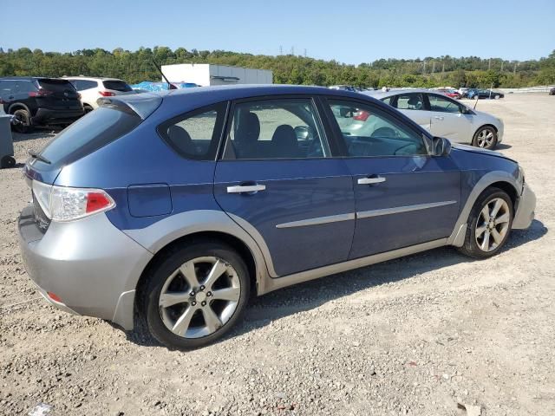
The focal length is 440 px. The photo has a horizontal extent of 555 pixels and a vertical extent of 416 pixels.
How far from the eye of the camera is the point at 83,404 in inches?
96.4

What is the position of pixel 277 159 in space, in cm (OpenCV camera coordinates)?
(0, -34, 310)

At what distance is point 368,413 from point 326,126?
6.56ft

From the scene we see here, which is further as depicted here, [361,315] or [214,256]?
[361,315]

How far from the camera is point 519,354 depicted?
9.58 feet

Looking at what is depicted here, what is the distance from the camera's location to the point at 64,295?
2.59 m

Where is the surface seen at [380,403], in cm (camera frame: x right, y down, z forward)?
(57, 109, 247)

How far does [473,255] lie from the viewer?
4.38 meters

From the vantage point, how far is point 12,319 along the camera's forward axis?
3285 millimetres

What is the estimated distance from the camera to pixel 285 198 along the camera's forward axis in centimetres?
305

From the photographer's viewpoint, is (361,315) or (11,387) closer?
(11,387)

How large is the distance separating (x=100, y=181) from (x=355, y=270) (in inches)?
100.0

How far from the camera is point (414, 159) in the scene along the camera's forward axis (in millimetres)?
3744

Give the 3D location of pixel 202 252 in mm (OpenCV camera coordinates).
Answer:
(-475, 283, 2805)

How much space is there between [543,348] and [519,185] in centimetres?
209

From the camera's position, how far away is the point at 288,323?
10.8 ft

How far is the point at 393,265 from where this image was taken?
4324 millimetres

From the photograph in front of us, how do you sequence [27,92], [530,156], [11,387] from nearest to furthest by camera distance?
[11,387], [530,156], [27,92]

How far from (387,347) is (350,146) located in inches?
59.6

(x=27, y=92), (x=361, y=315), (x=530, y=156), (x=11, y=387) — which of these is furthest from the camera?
(x=27, y=92)

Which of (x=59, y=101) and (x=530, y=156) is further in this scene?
(x=59, y=101)

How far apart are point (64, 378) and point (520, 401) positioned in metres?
2.65

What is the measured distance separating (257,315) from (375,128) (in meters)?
1.86
